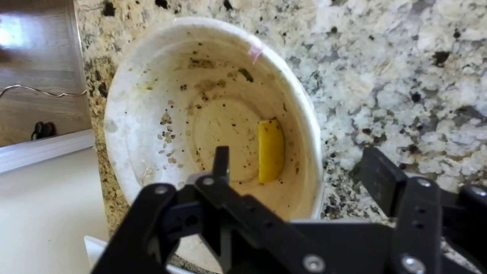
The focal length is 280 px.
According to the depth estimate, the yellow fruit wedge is 231 mm from the camera.
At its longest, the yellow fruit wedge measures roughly 53 mm.
